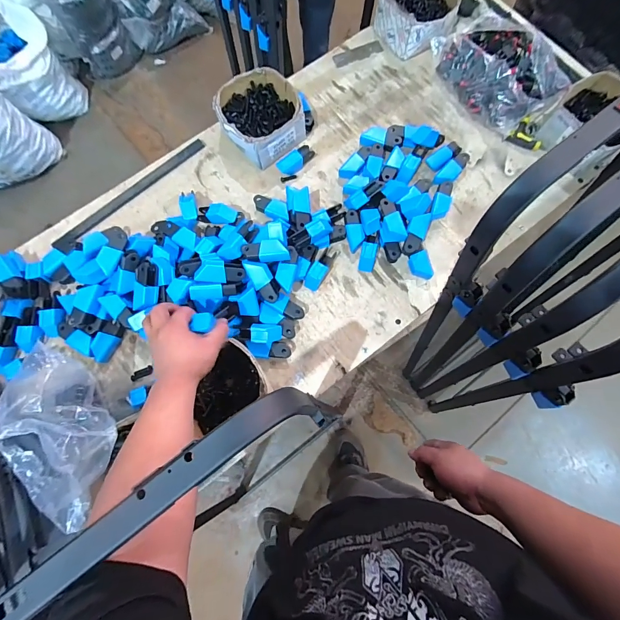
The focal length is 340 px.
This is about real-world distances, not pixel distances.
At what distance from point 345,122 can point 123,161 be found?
4.694ft

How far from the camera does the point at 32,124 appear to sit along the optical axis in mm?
1676

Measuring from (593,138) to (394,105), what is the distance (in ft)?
1.722

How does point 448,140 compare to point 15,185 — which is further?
point 15,185

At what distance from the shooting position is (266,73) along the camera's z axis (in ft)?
2.461

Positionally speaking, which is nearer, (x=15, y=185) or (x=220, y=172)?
(x=220, y=172)

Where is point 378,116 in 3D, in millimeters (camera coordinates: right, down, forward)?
(162, -454, 797)

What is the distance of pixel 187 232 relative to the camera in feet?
2.216

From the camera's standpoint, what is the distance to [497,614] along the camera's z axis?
251 millimetres

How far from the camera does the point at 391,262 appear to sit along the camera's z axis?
692 millimetres

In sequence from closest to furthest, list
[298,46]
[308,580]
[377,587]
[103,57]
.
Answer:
1. [377,587]
2. [308,580]
3. [298,46]
4. [103,57]

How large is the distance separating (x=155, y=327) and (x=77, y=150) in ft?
6.096

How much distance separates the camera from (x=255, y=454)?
1.355 m

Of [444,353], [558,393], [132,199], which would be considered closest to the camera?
[558,393]

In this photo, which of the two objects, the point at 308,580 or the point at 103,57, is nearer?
the point at 308,580

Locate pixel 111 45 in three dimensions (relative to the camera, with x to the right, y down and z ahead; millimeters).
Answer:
(-1029, -1378, 1832)

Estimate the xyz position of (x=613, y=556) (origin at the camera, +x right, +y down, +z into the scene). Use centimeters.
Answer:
(28.8, 23.4, 31.2)

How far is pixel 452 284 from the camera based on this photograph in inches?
22.25

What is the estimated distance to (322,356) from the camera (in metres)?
0.653

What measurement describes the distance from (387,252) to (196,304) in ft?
1.258

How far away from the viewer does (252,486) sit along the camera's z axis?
1.334m

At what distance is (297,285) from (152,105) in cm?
175.0

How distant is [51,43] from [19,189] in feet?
2.444
